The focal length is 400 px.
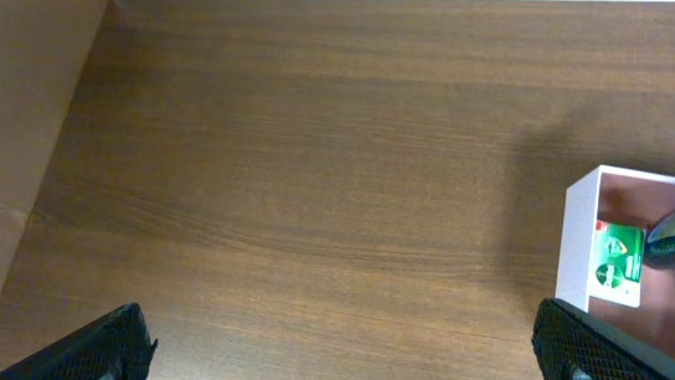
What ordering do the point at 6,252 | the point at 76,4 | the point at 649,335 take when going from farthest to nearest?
the point at 76,4 > the point at 6,252 > the point at 649,335

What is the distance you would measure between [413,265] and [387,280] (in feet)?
0.124

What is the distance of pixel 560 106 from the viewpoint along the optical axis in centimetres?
53.4

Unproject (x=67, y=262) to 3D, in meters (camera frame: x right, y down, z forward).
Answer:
(-0.392, 0.105, 0.593)

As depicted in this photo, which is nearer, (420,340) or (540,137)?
(420,340)

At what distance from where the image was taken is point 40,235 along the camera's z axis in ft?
2.016

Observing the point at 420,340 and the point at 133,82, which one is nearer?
the point at 420,340

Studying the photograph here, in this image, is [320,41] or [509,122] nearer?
[509,122]

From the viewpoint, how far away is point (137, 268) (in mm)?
572

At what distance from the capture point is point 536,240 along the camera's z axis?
492mm

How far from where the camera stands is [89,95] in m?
0.676

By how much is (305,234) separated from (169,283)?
200mm

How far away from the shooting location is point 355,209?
21.36 inches

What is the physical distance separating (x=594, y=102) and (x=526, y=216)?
0.188 metres

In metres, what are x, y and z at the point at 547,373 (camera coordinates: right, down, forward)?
(0.048, 0.042, 0.091)

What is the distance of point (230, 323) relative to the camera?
20.79 inches

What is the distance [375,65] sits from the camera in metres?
0.600

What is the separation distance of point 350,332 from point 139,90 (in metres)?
0.506

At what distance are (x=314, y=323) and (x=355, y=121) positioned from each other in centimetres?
28.1

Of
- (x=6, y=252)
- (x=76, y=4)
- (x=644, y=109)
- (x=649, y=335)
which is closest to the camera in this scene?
(x=649, y=335)

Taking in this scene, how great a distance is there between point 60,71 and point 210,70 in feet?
0.790

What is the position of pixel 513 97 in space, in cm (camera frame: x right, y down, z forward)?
(24.4, -12.9, 54.9)

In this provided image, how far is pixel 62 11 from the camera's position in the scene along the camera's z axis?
2.112 feet
